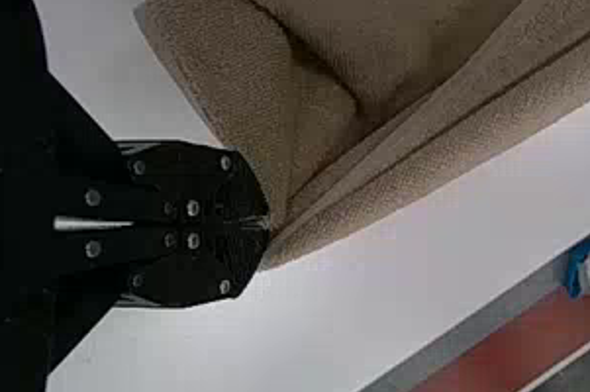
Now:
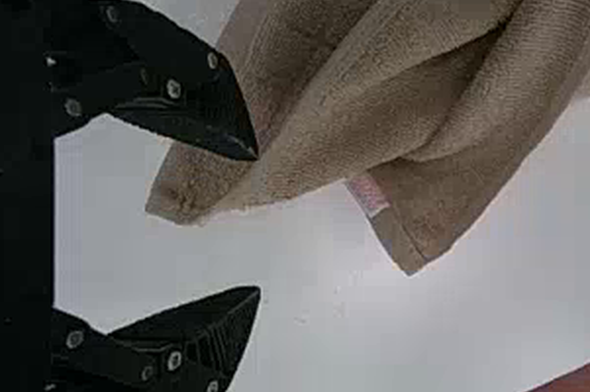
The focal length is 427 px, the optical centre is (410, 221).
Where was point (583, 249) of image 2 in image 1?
[375, 256]
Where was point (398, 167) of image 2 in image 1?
moved
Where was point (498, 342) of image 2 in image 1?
[312, 350]
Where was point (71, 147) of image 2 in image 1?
out of view
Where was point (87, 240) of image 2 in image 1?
out of view
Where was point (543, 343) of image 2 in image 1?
[356, 347]
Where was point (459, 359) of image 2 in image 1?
[275, 373]
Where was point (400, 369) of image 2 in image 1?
[213, 391]
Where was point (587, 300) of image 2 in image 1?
[387, 302]
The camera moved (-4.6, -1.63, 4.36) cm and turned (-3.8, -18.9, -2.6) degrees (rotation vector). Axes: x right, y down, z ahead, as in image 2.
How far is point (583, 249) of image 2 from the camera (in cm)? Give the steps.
Same point in image 1: (375, 256)
Lens distortion: small
Corrected for the turn = (375, 256) rotated by (3.8, 18.9, 2.6) degrees = (517, 230)
Parallax in x = 517 - 583 = -66 px
Pixels from centre = 517 - 410 = 107 px
Depth = (focal length · move right - pixels from centre · move ahead) / parallax = (427 · (-4.6) - 107 · 4.36) / (-66) = (-1964.2 - 466.52) / (-66) = -2430.72 / (-66) = 36.8 cm
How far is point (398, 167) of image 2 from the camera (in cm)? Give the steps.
Same point in image 1: it moved, so can't triangulate
Depth by eye ≈ 25.7 cm
